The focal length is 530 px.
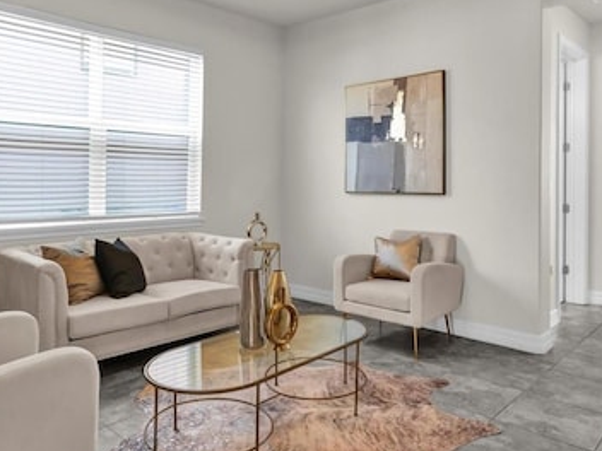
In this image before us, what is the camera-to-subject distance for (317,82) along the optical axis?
5.15 metres

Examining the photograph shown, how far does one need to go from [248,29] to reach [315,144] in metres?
1.31

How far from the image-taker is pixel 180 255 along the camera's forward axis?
4295 millimetres

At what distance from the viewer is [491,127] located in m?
3.97

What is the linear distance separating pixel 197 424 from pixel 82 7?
10.0 ft

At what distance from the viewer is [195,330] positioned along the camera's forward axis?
12.4 feet

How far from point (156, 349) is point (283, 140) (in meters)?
2.50

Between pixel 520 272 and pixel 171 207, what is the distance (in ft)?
9.45

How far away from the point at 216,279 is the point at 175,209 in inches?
34.4

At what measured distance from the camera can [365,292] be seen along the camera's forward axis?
4.03 meters

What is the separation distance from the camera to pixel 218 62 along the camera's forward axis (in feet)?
15.9

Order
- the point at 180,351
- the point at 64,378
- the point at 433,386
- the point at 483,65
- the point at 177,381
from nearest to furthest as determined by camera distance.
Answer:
1. the point at 64,378
2. the point at 177,381
3. the point at 180,351
4. the point at 433,386
5. the point at 483,65

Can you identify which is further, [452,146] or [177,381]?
[452,146]

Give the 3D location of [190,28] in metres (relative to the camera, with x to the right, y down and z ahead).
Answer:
(-0.98, -1.76, 4.58)

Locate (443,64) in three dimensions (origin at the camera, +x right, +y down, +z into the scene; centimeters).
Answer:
(117, -132, 420)

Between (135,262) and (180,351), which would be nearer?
(180,351)

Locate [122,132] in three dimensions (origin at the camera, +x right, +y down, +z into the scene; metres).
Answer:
(-1.44, -0.76, 4.24)

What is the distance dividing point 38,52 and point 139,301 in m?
1.92

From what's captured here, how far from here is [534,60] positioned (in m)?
3.70

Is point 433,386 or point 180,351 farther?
point 433,386

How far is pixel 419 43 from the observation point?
4350 millimetres

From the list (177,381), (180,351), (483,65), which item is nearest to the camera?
(177,381)

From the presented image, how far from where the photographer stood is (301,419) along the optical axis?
2802 mm
